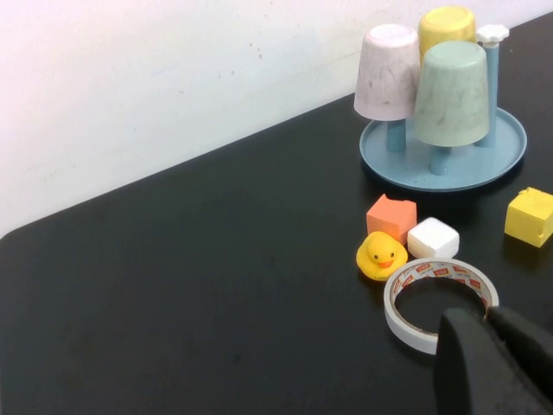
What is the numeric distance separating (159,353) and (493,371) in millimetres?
437

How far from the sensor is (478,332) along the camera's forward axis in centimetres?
9.8

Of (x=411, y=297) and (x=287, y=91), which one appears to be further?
(x=287, y=91)

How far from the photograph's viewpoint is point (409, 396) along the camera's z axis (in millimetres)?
416

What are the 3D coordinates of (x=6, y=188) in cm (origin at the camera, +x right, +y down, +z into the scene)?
(-33.2, -2.9, 64.6)

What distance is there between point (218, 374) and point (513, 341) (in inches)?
15.35

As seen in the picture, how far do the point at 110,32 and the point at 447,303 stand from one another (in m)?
0.47

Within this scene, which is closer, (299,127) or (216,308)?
(216,308)

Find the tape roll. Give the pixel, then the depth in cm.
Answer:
(440, 293), 48.9 cm

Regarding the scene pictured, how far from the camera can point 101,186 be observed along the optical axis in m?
0.71

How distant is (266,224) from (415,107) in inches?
8.14

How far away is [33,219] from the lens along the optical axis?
2.241 feet

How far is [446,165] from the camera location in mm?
609

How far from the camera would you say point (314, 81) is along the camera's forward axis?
78.6 centimetres

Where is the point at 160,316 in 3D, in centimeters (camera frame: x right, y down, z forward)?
(-11.6, 10.1, 51.8)

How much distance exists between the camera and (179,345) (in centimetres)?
48.7

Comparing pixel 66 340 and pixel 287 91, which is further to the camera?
pixel 287 91

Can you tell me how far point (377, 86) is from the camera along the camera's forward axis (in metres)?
0.58
